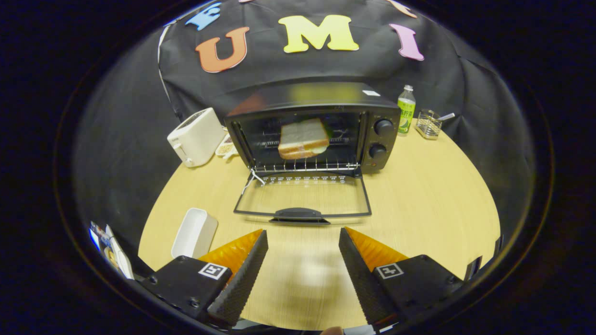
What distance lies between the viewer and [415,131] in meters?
0.445

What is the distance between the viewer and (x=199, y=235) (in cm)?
22.3

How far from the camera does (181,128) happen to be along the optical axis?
0.391 meters

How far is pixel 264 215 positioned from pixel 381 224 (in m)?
0.214

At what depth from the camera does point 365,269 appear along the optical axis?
0.226 ft

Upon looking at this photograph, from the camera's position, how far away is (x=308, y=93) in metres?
0.294

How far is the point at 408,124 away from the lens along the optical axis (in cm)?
39.4

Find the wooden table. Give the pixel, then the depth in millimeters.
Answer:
(425, 207), 240 millimeters

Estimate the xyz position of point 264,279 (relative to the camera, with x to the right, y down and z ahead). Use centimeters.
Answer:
(-5.8, 20.7, 18.9)

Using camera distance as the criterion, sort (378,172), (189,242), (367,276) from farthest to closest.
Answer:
(378,172)
(189,242)
(367,276)

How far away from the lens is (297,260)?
0.215 m

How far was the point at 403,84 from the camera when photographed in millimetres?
546

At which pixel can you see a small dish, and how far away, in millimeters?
[226, 148], 492 millimeters

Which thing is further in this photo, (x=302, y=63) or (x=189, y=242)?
(x=302, y=63)

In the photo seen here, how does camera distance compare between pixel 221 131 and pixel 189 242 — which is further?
pixel 221 131

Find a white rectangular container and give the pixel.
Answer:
[194, 233]

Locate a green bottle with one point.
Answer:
(406,110)

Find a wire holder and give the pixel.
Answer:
(429, 124)

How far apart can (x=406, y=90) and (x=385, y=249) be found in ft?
1.616

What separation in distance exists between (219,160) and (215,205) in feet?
0.689

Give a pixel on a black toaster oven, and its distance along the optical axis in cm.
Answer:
(377, 104), 21.9 cm

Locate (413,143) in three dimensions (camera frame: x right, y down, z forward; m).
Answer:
(0.367, -0.096, 0.400)

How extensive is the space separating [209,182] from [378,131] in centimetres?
45.0
